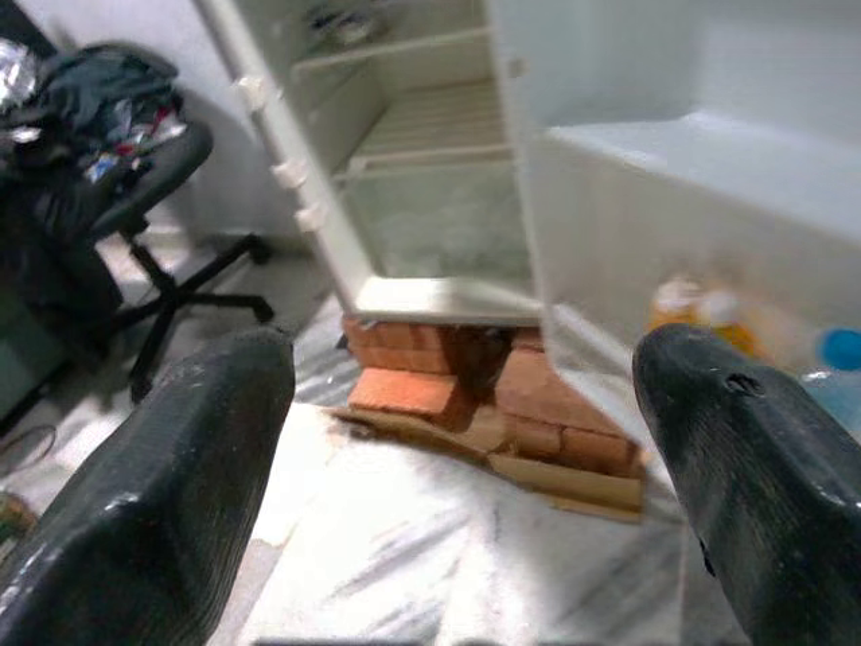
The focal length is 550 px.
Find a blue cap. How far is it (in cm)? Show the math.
Pixel: (840, 349)
Opposite edges: (838, 329), (838, 369)
Span in the image = 369 - 329 = 40 px
Real span: about 2.7 cm
Depth = focal length * real span / span in the image = 550 * 2.7 / 40 = 37.1 cm
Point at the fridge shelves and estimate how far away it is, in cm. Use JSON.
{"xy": [432, 128], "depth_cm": 86.6}
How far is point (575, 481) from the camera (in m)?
0.873
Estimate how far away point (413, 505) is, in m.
0.962
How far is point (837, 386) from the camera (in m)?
0.369
